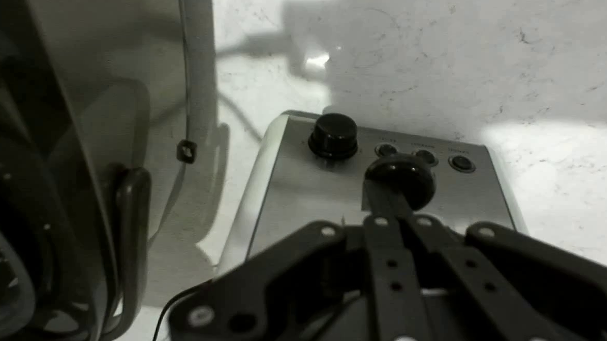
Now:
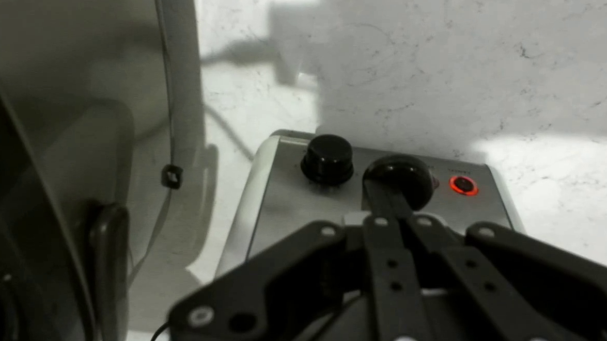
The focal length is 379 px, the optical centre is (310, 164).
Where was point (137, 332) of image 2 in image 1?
[148, 307]
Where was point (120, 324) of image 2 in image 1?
[139, 288]
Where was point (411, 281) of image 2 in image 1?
on the gripper
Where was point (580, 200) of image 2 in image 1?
[576, 183]
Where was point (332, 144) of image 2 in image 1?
[338, 122]
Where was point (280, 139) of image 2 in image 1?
[289, 117]
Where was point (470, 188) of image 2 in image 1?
[468, 167]
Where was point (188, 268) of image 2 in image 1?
[198, 244]
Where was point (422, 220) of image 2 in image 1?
on the gripper
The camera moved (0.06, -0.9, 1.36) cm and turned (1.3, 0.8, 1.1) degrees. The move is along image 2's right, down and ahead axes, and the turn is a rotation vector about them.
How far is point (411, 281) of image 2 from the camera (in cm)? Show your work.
In image 1: it moves with the camera, so can't triangulate
Estimated depth ≈ 9.1 cm
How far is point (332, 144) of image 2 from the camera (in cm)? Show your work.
In image 1: (338, 122)
Lens distortion: small
With the camera's turn undone = (338, 122) rotated by (-1.3, -0.8, -1.1) degrees = (332, 130)
Parallax in y = 130 - 144 = -14 px
Pixels from centre = 130 - 164 = -34 px
Depth = (focal length × move down - pixels from centre × move ahead) / parallax = (379 × (-0.9) - (-34) × 1.36) / (-14) = (-341.1 - (-46.24)) / (-14) = -294.86 / (-14) = 21.1 cm
